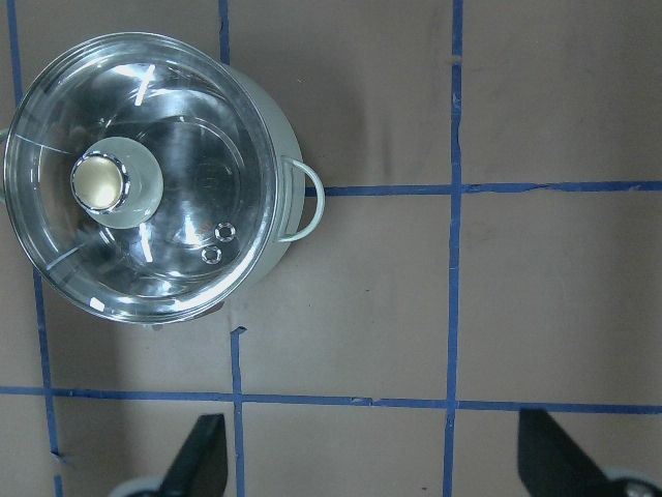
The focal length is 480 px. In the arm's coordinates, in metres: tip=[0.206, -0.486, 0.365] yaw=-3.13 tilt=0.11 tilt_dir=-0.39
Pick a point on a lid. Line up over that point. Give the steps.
Lid: at (141, 159)
Going straight down, the gripper lands at: (381, 278)
Error right in the picture ~ -0.177 m
Error up in the picture ~ 0.115 m
Picture right, in the arm's axes = (cos(yaw), sin(yaw)) = (cos(-3.13), sin(-3.13)) = (-1.000, -0.012)
Picture up, in the arm's axes = (-sin(yaw), cos(yaw)) = (0.012, -1.000)
Move = error right * picture right + error up * picture up = -0.177 * (-1.000, -0.012) + 0.115 * (0.012, -1.000) = (0.178, -0.113) m
New position = tip + move = (0.206, -0.486) + (0.178, -0.113) = (0.384, -0.599) m
Distance to move = sqrt(0.178**2 + (-0.113)**2) = 0.211 m
Lined up to begin with (within 0.02 m)? 0.211 >= 0.02, so no
